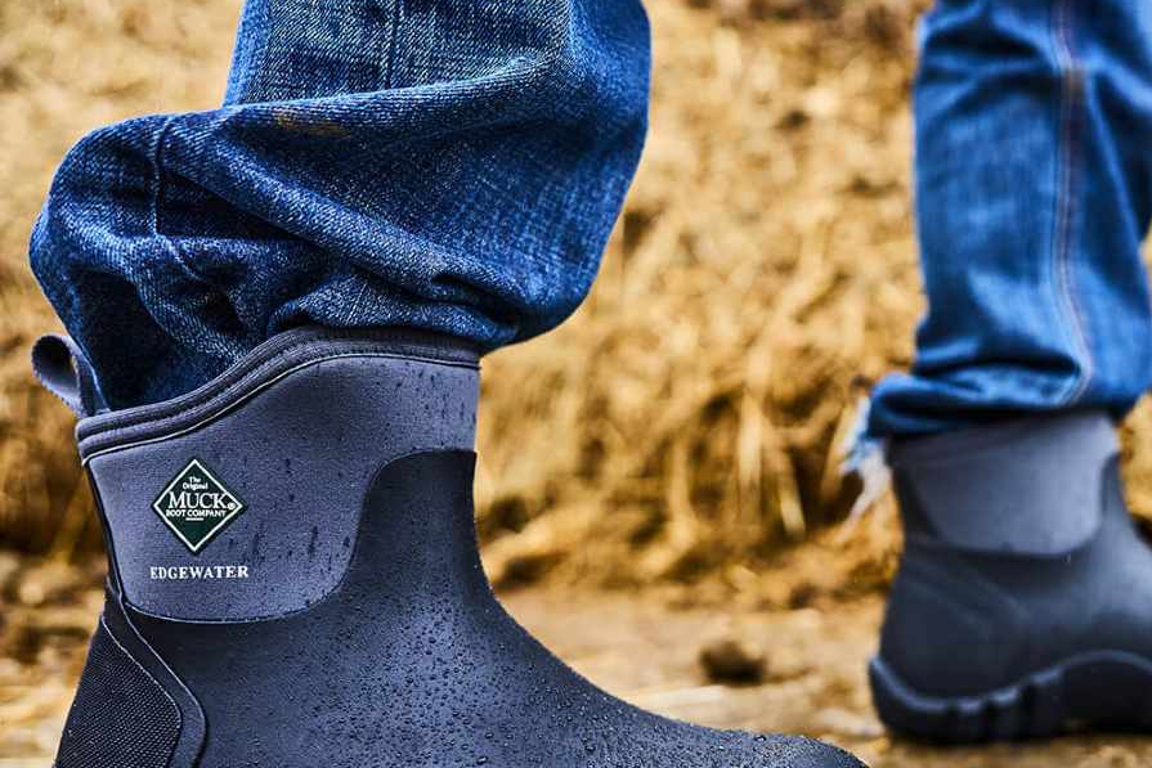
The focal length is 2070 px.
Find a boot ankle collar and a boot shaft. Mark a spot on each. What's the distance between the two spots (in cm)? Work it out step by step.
Boot ankle collar: pixel (1008, 483), depth ≈ 102.9 cm
Boot shaft: pixel (268, 468), depth ≈ 73.0 cm
Difference in the image plane ≈ 31.4 cm
Depth difference = 102.9 − 73.0 = 29.9 cm
Total distance = √(difference in the image plane² + depth difference²) = √(31.4² + 29.9²) = 43.4 cm
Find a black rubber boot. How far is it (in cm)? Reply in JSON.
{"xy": [404, 704], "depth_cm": 72.7}
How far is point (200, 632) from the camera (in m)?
0.742
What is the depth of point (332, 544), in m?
0.736
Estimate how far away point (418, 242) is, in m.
0.712
